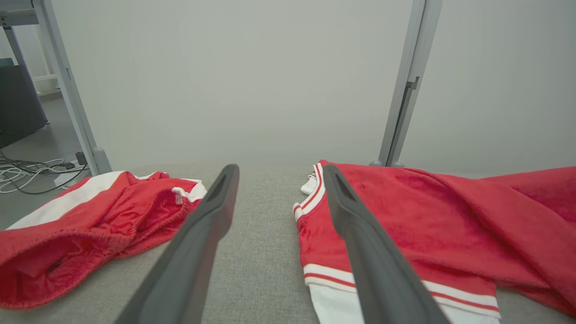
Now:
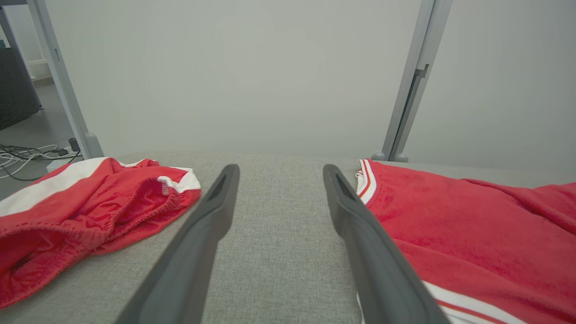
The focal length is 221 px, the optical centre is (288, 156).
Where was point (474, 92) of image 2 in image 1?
[463, 101]
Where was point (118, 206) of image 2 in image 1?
[137, 214]
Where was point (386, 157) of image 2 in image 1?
[383, 165]
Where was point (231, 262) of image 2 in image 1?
[240, 262]
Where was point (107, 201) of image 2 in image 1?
[127, 210]
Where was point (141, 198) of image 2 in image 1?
[157, 207]
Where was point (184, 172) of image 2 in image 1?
[194, 183]
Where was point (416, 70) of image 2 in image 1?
[408, 82]
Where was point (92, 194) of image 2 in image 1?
[113, 204]
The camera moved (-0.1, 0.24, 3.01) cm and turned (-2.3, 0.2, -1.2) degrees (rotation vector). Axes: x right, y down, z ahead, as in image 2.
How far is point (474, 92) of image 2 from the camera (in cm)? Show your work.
Same point in image 1: (463, 101)
Lens distortion: small
With the camera's turn undone = (463, 101) rotated by (2.3, -0.2, 1.2) degrees = (465, 95)
Disparity in x = 465 - 474 = -9 px, too small to triangulate
Depth by eye: about 57.3 cm
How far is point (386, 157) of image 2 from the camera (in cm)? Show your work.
Same point in image 1: (383, 165)
Lens distortion: small
With the camera's turn undone = (383, 165) rotated by (2.3, -0.2, 1.2) degrees = (382, 158)
Disparity in x = 382 - 386 = -4 px, too small to triangulate
Depth by eye: about 69.0 cm
